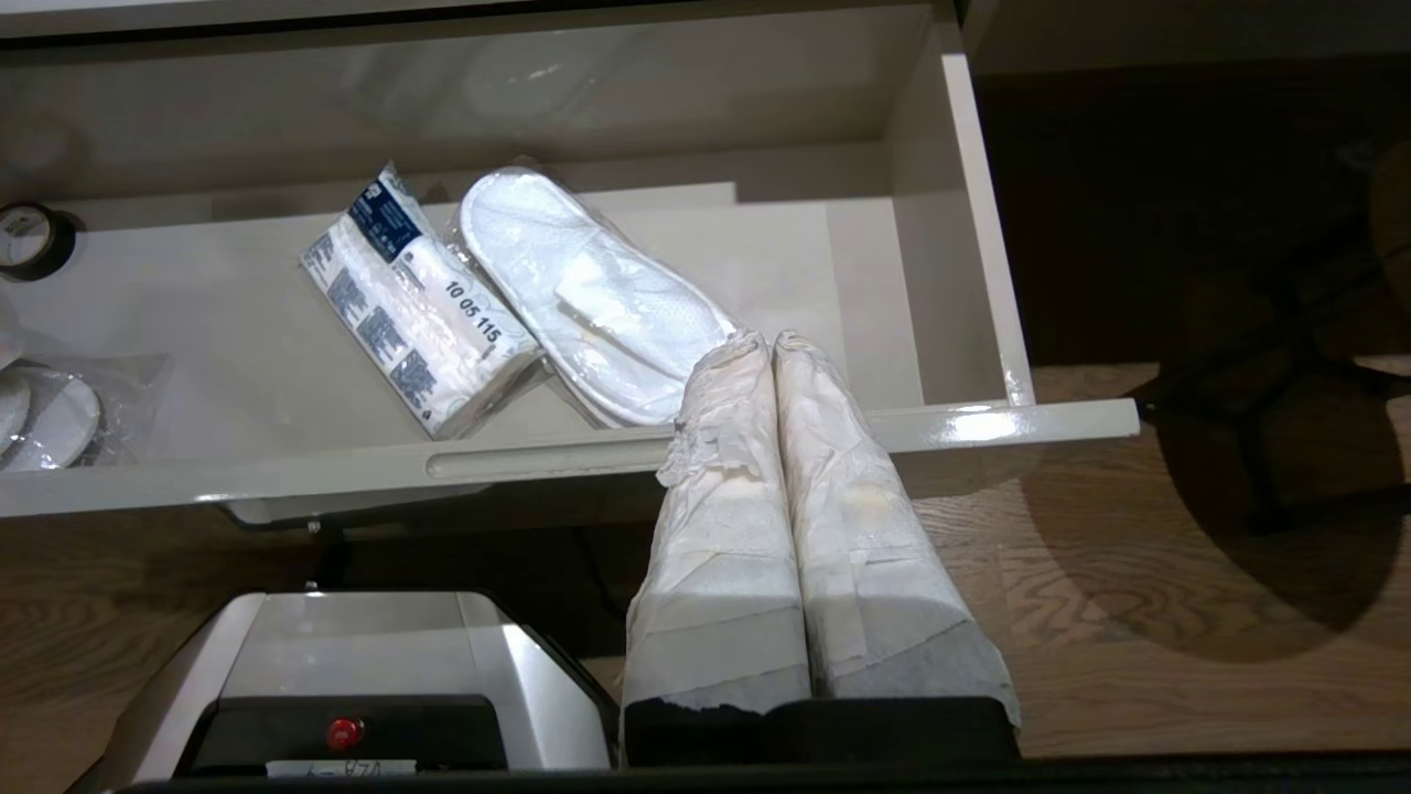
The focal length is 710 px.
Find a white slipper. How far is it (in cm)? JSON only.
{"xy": [624, 323], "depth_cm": 50.2}
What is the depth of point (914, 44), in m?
0.498
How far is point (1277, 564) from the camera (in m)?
0.906
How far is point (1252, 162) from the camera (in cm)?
102.2
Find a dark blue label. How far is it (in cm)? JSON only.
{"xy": [389, 229], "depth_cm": 53.3}
